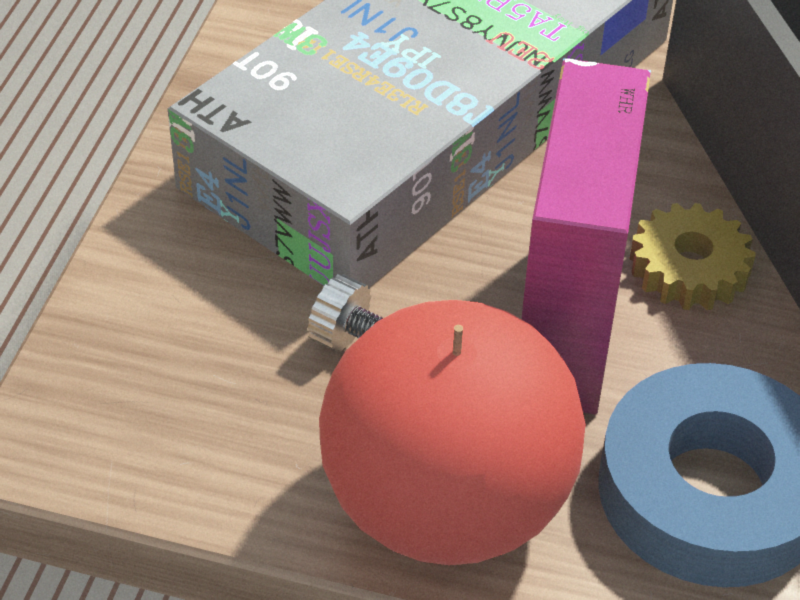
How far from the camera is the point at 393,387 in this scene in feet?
1.536

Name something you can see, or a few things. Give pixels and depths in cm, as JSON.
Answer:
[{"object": "box", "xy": [585, 216], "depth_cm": 48.9}]

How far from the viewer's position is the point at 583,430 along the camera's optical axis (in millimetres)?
491

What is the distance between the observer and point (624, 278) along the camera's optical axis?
0.588m

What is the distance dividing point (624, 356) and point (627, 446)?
0.181 feet

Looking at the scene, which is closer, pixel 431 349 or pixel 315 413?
pixel 431 349

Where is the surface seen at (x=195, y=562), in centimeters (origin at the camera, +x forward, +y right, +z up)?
(51.4, -6.1, -7.9)

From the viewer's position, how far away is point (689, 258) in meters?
0.595

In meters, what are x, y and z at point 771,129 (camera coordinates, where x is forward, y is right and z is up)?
(0.574, 0.124, 0.057)

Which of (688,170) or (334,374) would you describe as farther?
(688,170)

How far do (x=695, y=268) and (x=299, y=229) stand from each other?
134 millimetres

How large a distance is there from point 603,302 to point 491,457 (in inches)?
2.84

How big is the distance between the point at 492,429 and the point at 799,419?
4.55 inches

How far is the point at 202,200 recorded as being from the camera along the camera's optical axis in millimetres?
605

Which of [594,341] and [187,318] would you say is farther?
[187,318]

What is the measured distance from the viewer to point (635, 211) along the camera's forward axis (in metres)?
0.610

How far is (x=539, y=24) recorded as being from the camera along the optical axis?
24.31 inches

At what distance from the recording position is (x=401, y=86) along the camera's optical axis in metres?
0.593
